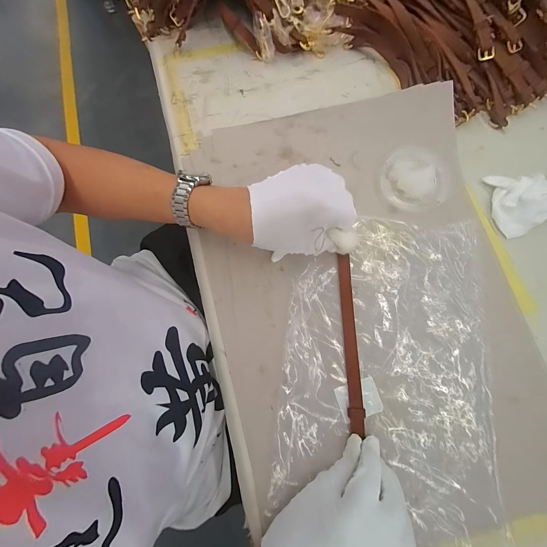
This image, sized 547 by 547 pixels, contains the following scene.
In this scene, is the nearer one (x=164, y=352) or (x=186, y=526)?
(x=164, y=352)

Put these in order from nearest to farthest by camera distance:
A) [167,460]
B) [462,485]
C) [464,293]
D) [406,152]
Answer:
1. [167,460]
2. [462,485]
3. [464,293]
4. [406,152]

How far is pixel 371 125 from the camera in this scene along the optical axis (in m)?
0.410

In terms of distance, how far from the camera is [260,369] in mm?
326

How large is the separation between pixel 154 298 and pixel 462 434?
381 mm

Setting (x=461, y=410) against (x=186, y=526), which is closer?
(x=461, y=410)

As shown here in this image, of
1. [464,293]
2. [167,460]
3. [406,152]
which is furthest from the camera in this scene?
[406,152]

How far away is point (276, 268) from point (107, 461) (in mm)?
257

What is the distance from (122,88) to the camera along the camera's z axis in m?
1.518

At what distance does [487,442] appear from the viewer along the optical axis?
30.5 centimetres

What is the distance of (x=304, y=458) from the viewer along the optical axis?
30.0cm

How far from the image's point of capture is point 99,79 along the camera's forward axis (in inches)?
61.55

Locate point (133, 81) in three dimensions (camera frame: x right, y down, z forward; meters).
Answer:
(-0.789, -1.079, 1.504)

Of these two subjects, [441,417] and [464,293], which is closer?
[441,417]

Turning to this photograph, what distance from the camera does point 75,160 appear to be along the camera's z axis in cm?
30.1

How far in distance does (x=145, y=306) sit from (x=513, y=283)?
0.473 meters

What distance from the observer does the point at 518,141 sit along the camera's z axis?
0.431m

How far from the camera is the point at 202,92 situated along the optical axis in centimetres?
46.1

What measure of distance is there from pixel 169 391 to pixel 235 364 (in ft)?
0.265

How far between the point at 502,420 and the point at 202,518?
0.407 meters

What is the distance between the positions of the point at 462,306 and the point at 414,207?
0.152 meters

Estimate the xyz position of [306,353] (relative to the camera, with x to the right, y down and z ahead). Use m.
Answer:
(0.040, 0.099, 0.331)

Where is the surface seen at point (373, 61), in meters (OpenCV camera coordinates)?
(0.180, -0.382, 0.482)
